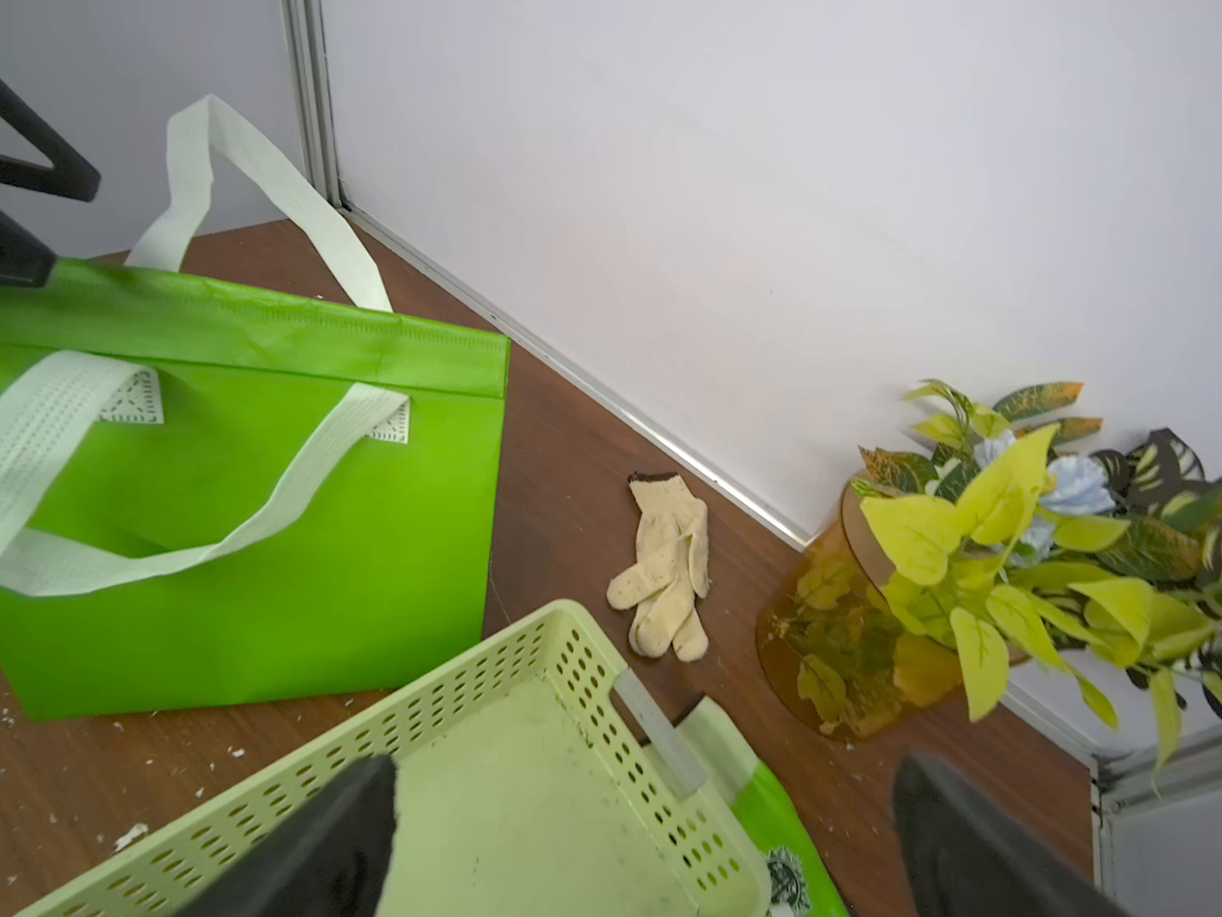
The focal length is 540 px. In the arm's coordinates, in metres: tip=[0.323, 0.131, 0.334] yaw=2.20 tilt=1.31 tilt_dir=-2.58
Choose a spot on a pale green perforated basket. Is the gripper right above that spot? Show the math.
Pale green perforated basket: at (565, 848)
Going straight down, the gripper lands: below the image
Gap right in the image ~ 0.047 m
Gap up in the image ~ 0.076 m
Image right, in the arm's axes = (cos(yaw), sin(yaw)) = (cos(2.20), sin(2.20)) = (-0.589, 0.808)
Image up, in the arm's axes = (-sin(yaw), cos(yaw)) = (-0.808, -0.589)
Move = gap right * image right + gap up * image up = 0.047 * (-0.589, 0.808) + 0.076 * (-0.808, -0.589) = (-0.089, -0.007) m
New position = tip + move = (0.323, 0.131) + (-0.089, -0.007) = (0.234, 0.124) m
Length of the move = sqrt((-0.089)**2 + (-0.007)**2) = 0.089 m
Lined up (within 0.02 m)? 0.089 >= 0.02, so no
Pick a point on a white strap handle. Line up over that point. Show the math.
White strap handle: at (27, 438)
Going straight down, the gripper lands: below the image
Gap right in the image ~ -0.222 m
Gap up in the image ~ 0.130 m
Image right, in the arm's axes = (cos(yaw), sin(yaw)) = (cos(2.20), sin(2.20)) = (-0.589, 0.808)
Image up, in the arm's axes = (-sin(yaw), cos(yaw)) = (-0.808, -0.589)
Move = gap right * image right + gap up * image up = -0.222 * (-0.589, 0.808) + 0.130 * (-0.808, -0.589) = (0.026, -0.256) m
New position = tip + move = (0.323, 0.131) + (0.026, -0.256) = (0.349, -0.125) m
Length of the move = sqrt(0.026**2 + (-0.256)**2) = 0.257 m
Lined up before the move (within 0.02 m)? 0.257 >= 0.02, so no
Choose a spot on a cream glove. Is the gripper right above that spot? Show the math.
Cream glove: at (661, 585)
Going straight down, the gripper lands: below the image
Gap right in the image ~ 0.118 m
Gap up in the image ~ 0.281 m
Image right, in the arm's axes = (cos(yaw), sin(yaw)) = (cos(2.20), sin(2.20)) = (-0.589, 0.808)
Image up, in the arm's axes = (-sin(yaw), cos(yaw)) = (-0.808, -0.589)
Move = gap right * image right + gap up * image up = 0.118 * (-0.589, 0.808) + 0.281 * (-0.808, -0.589) = (-0.297, -0.070) m
New position = tip + move = (0.323, 0.131) + (-0.297, -0.070) = (0.026, 0.061) m
Length of the move = sqrt((-0.297)**2 + (-0.070)**2) = 0.305 m
Lined up (within 0.02 m)? 0.305 >= 0.02, so no
